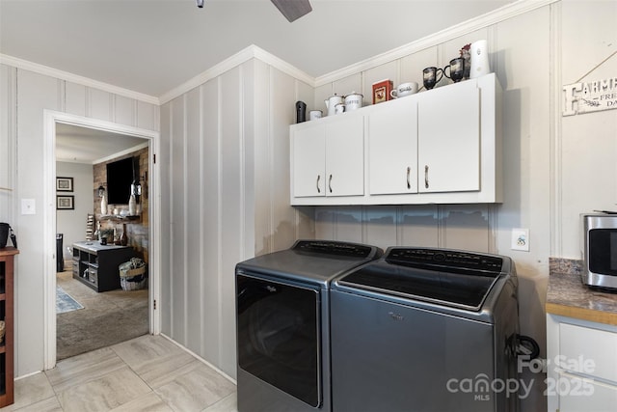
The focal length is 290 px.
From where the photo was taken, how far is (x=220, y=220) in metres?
2.31

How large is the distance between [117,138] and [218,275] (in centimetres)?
357

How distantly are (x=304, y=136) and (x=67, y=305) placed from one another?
4.18m

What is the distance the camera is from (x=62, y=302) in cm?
411

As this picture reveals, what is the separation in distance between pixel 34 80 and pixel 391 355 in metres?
3.16

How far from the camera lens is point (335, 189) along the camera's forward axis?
2.01 metres

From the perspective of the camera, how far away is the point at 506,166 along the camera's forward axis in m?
1.63

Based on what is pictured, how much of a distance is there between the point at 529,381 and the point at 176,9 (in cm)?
282

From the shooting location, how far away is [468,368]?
3.47 ft

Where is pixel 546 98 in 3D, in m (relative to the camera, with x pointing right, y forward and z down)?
(1.25, 1.52, -0.56)

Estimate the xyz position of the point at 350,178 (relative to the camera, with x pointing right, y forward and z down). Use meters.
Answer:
(0.28, 1.94, -0.18)

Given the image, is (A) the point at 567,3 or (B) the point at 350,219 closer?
(A) the point at 567,3

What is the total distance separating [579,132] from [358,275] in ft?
4.32

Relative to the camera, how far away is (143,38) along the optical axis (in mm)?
1910

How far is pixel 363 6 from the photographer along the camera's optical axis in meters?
1.63

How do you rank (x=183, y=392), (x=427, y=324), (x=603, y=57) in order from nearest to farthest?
(x=427, y=324)
(x=603, y=57)
(x=183, y=392)

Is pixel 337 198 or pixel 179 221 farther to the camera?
pixel 179 221

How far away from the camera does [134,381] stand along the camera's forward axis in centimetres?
220

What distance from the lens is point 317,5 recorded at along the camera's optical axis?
1606 mm

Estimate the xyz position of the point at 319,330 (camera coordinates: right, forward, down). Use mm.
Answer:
(56, 1465, 629)

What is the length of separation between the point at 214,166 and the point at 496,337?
2.12 metres

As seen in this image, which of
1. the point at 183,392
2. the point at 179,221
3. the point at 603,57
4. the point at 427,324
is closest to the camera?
the point at 427,324

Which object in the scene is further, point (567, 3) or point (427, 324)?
point (567, 3)
